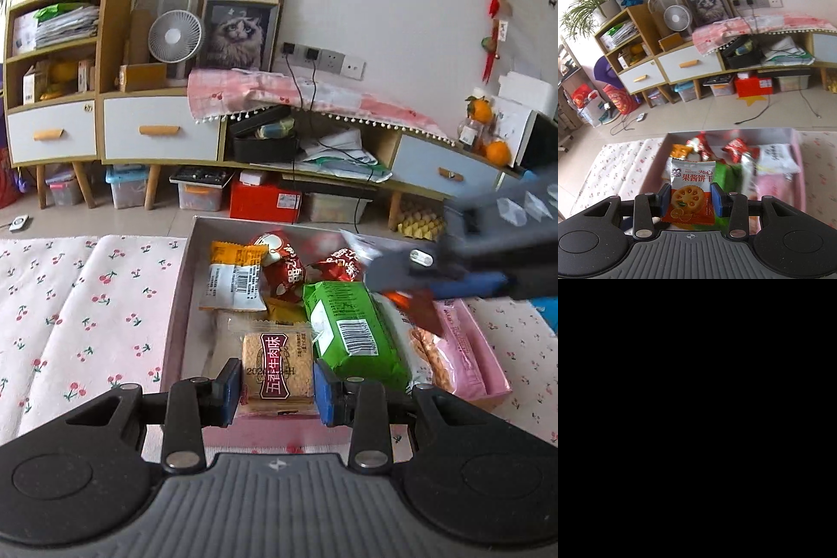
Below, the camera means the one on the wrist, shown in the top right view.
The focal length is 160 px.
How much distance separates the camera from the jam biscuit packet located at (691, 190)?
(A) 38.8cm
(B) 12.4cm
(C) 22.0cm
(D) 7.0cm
B
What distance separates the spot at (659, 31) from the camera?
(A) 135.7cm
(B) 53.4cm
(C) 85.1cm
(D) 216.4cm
C
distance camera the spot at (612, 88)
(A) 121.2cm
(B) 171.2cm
A
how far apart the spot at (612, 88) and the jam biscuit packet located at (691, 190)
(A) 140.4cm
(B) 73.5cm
A
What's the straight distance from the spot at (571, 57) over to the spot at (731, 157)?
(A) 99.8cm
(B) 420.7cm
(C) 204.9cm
C
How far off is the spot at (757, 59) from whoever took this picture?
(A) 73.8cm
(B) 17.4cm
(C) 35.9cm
A
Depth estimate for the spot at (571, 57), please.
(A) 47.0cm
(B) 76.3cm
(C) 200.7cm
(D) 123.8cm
D
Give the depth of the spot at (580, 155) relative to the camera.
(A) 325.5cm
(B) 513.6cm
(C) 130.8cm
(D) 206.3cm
C
